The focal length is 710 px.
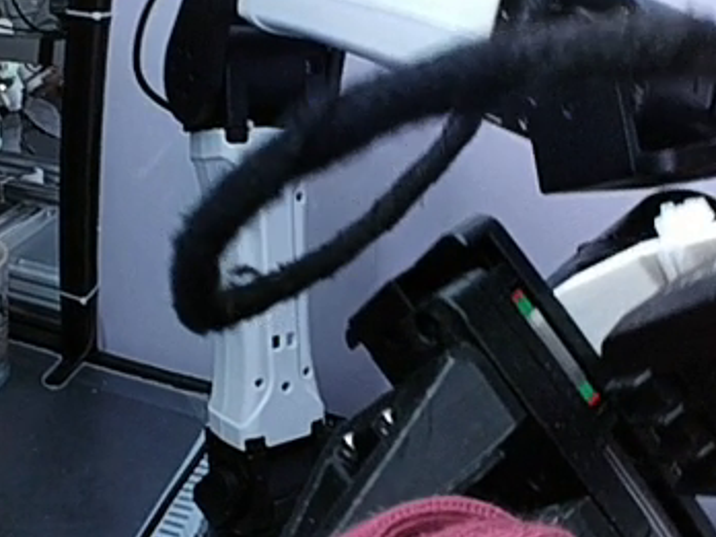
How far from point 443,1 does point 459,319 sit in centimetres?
15.1

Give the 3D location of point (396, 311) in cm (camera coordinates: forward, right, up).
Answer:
(16.4, 0.9, -1.0)

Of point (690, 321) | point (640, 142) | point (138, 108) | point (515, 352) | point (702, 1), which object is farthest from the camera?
point (138, 108)

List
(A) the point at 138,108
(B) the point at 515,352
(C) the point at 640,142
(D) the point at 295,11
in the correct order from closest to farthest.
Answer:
(B) the point at 515,352
(C) the point at 640,142
(D) the point at 295,11
(A) the point at 138,108

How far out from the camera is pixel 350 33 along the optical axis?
291 mm

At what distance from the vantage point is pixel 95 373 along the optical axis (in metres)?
0.692

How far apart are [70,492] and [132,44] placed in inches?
15.42

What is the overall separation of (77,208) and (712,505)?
0.721m

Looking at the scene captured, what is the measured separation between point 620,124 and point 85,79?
526 millimetres

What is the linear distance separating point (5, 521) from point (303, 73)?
41.3 centimetres

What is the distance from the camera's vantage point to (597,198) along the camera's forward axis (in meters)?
0.577

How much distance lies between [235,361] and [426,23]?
0.241 metres

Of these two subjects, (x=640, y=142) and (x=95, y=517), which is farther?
(x=95, y=517)

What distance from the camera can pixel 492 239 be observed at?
152 millimetres

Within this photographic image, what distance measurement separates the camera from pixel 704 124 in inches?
7.96

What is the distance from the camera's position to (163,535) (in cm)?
52.1

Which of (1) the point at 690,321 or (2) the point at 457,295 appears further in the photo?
(2) the point at 457,295

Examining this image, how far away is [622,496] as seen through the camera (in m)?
0.137

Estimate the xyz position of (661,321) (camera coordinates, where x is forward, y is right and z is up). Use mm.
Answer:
(94, 43, -7)

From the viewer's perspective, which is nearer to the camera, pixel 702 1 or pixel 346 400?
pixel 702 1

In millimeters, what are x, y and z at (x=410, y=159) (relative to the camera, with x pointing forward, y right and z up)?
(591, 44, 92)

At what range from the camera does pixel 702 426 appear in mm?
97

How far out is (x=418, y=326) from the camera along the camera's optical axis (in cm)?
15.5
